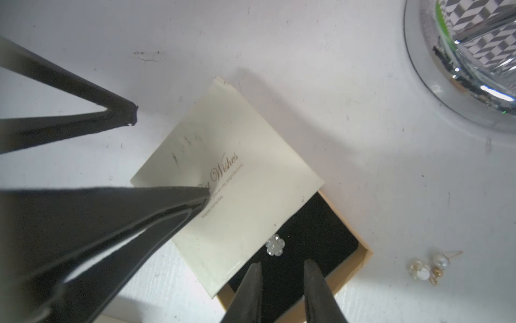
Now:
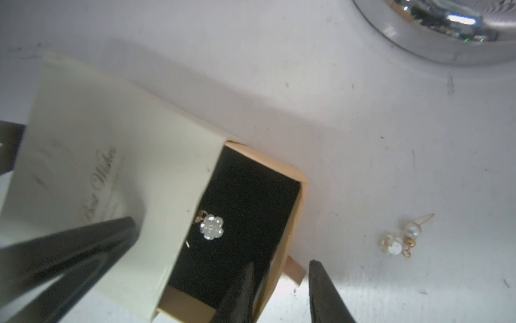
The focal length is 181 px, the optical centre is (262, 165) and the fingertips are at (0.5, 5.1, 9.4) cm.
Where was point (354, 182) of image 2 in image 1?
[393, 208]
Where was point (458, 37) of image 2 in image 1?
[497, 108]
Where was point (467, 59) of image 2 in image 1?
[505, 127]
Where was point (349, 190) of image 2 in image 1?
[387, 215]
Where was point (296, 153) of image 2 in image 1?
[346, 174]
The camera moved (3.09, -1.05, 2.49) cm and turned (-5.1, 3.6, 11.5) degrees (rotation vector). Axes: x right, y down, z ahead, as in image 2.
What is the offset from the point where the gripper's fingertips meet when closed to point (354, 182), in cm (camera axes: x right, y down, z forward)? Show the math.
In image 1: (393, 208)
Lens distortion: small
With the camera's turn undone = (393, 208) rotated by (5.1, -3.6, -11.5) degrees = (379, 166)
Parallax in x = 379 - 354 = 25 px
Pixels from centre = 379 - 262 = 117 px
Depth = (focal length * move right - pixels from centre * move ahead) / parallax = (181 * 3.09 - 117 * 2.49) / 25 = (559.29 - 291.33) / 25 = 267.96 / 25 = 10.7 cm
Right of the camera = (x - centre x) * depth / focal length = (354 - 262) * 10.7 / 181 = 5.4 cm
Down from the camera = (y - centre y) * depth / focal length = (182 - 165) * 10.7 / 181 = 1.0 cm
Offset = (right, down, depth) - fingertips = (5.4, 1.0, 10.7) - (0.5, 5.1, 9.4) = (4.9, -4.1, 1.3) cm
Would the fingertips close on that exact spot? no
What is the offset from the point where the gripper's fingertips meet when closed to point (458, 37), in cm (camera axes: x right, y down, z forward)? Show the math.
In image 1: (497, 108)
Lens distortion: small, but non-square pixels can throw off triangulation
Depth ~ 8.4 cm
Right of the camera ~ 9.2 cm
Down from the camera ~ -5.6 cm
Offset = (right, down, depth) - fingertips = (9.2, -5.6, 8.4) - (0.5, 5.1, 9.4) = (8.7, -10.7, -1.0) cm
Would the fingertips close on that exact spot? no
